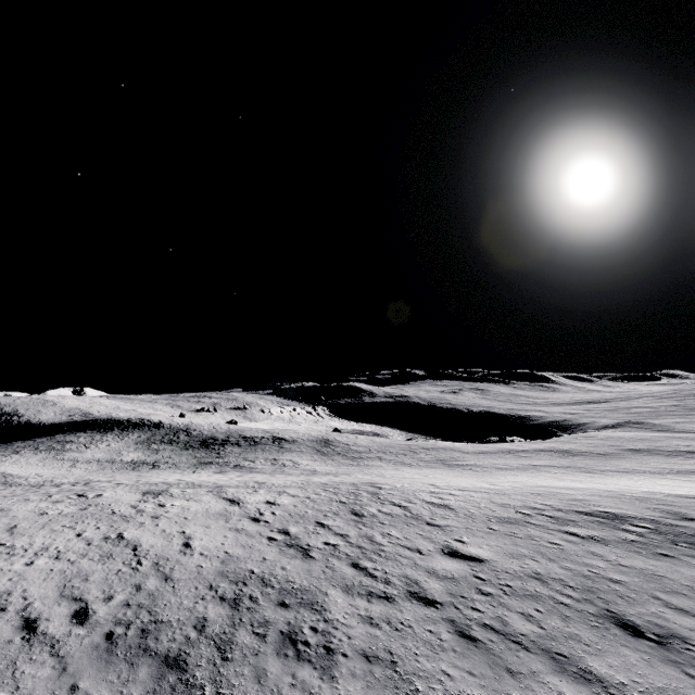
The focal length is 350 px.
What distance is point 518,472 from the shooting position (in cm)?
3541

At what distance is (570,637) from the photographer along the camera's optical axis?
26.7ft

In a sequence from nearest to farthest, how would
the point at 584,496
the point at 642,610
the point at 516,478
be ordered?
1. the point at 642,610
2. the point at 584,496
3. the point at 516,478

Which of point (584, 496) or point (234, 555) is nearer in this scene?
point (234, 555)

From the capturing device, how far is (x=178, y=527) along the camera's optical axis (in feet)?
46.8

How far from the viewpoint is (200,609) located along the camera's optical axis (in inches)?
356

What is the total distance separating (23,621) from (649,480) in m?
40.6

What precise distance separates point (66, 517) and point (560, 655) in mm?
18857

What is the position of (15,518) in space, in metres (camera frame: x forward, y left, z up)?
(15.30, 14.61, -7.53)

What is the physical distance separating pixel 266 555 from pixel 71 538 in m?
7.78

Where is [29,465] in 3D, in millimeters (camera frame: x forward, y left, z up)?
(45781, 41847, -15523)

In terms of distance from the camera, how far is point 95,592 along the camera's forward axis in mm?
9648

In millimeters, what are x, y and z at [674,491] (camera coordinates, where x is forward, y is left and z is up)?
(23344, -21994, -9666)

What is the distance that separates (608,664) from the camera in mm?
7402

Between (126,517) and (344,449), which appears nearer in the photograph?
(126,517)

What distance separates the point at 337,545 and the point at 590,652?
25.1 ft

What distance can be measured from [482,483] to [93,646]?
975 inches

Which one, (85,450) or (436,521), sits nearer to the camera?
(436,521)

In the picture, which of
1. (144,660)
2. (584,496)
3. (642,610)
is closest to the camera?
(144,660)

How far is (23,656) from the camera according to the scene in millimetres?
7461

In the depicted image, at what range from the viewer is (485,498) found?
1967 centimetres

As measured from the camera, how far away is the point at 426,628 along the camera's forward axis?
8.46 m

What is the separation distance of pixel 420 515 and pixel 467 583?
5.95 m
